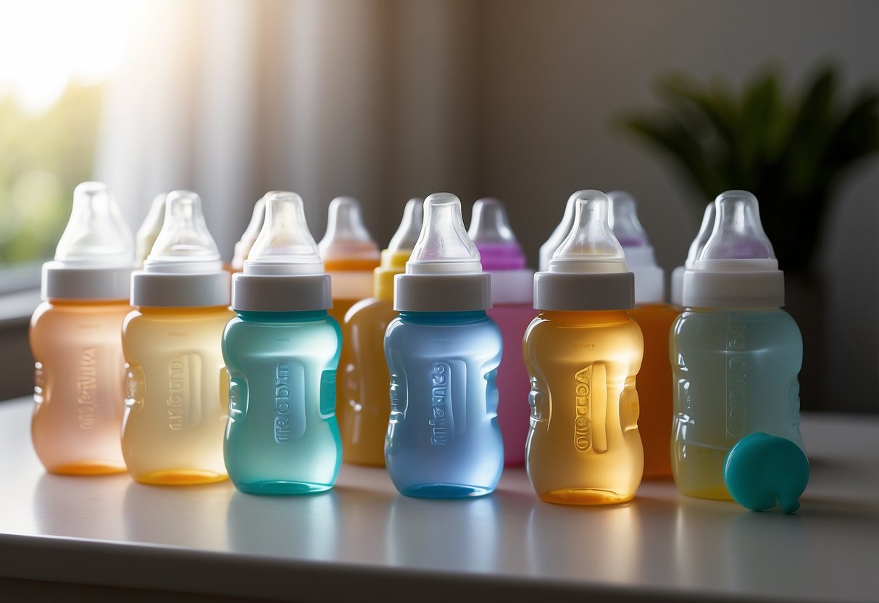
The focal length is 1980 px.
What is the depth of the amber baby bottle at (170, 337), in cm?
103.9
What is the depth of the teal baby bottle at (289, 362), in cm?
100.7
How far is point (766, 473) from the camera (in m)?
0.961
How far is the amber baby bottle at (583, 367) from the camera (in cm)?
98.4
